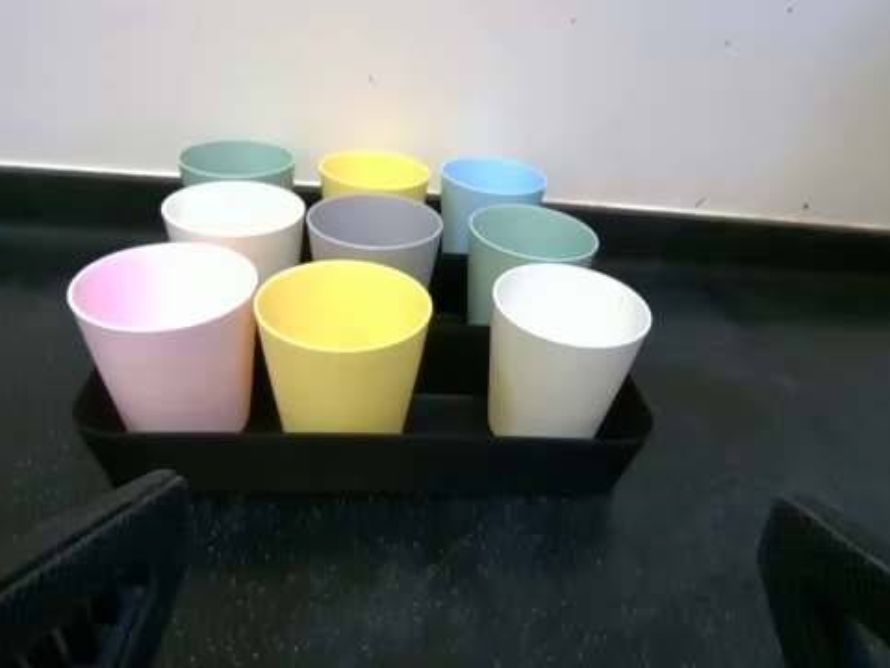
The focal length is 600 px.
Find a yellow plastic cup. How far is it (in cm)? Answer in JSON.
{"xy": [343, 308], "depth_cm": 31.4}
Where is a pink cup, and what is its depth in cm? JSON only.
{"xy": [158, 297], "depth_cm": 30.2}
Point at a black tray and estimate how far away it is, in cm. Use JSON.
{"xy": [444, 457], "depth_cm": 28.2}
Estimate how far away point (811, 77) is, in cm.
46.9
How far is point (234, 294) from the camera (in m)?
0.300
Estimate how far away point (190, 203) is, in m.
0.361
